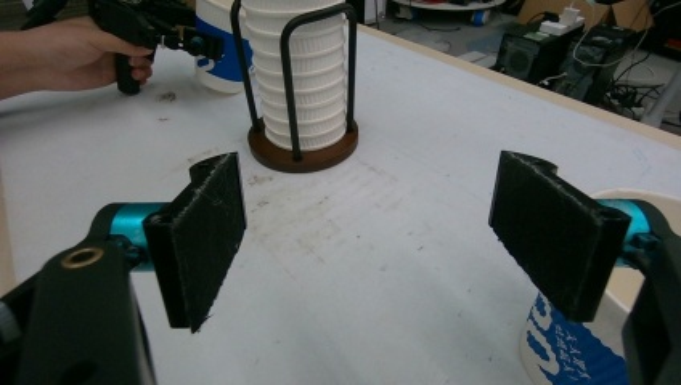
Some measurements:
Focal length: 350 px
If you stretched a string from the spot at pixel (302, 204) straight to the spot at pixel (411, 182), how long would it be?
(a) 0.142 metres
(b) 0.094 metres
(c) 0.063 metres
(b) 0.094 metres
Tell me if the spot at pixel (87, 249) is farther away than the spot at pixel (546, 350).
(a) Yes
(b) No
(b) No
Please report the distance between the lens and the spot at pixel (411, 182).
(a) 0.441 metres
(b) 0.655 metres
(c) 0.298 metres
(c) 0.298 metres
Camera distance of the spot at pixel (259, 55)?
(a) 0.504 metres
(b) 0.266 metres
(b) 0.266 metres
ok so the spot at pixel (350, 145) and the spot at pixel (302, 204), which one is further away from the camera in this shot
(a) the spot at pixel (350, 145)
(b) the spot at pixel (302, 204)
(a) the spot at pixel (350, 145)
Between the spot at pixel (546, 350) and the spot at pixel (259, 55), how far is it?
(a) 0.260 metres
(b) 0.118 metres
(a) 0.260 metres
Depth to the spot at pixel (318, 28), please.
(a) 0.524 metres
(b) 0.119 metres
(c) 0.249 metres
(c) 0.249 metres
